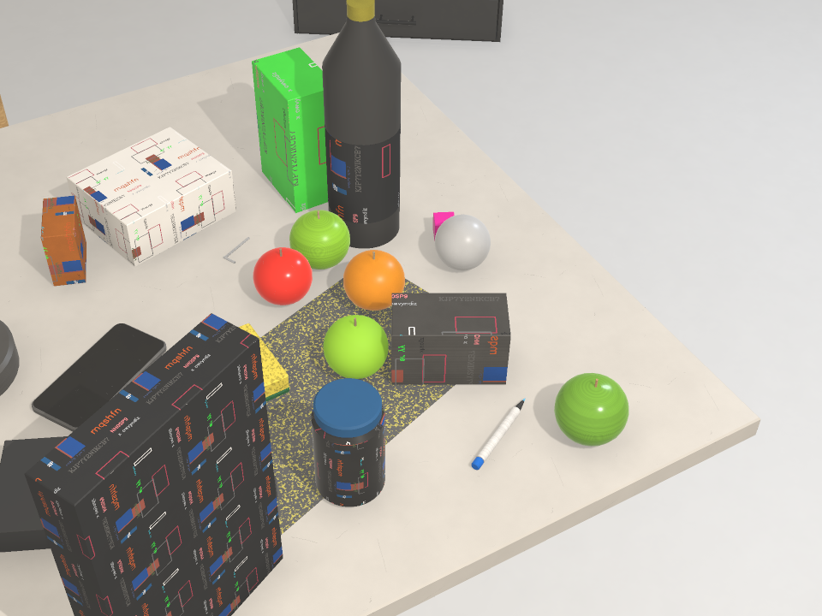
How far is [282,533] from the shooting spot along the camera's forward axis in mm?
1111

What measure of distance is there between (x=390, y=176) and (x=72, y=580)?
2.128 feet

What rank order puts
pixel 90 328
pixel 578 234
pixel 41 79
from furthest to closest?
pixel 41 79, pixel 578 234, pixel 90 328

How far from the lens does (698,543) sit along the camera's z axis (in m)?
1.928

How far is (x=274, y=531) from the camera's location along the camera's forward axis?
104.9 centimetres

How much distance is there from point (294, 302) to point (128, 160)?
298mm

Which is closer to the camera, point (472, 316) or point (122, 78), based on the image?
point (472, 316)

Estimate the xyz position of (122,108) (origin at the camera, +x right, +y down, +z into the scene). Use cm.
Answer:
(-40.6, -28.1, 162.2)

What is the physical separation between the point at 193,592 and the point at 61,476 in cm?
22.4

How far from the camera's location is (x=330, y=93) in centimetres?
127.6

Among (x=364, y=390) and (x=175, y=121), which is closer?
(x=364, y=390)

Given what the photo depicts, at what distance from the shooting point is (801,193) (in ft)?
8.579

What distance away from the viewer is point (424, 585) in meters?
1.073

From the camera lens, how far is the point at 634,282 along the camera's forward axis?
2.391 m

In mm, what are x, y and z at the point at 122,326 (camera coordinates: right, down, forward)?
(-325, 21, 1298)

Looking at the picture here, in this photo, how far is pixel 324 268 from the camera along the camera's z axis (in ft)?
4.474

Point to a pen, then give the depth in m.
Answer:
(497, 435), 1.189 m

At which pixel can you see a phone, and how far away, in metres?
[98, 376], 1.243 metres

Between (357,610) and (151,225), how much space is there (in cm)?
55.3
